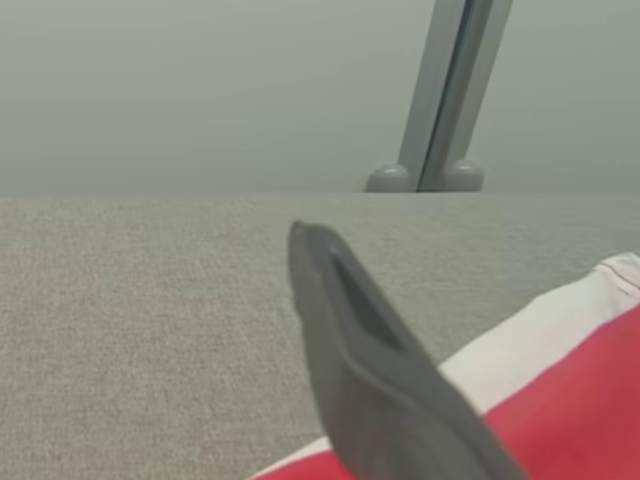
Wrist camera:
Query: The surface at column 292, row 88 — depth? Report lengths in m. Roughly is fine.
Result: Somewhere near 0.69 m.
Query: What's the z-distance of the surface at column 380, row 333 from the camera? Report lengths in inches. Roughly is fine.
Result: Roughly 3 in.
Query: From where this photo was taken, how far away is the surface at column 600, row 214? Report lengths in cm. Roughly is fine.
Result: Depth: 45 cm.
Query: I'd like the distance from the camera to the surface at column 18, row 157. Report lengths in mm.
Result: Approximately 644 mm.
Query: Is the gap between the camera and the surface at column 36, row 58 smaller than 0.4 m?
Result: No
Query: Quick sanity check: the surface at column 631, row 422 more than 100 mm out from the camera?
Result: Yes
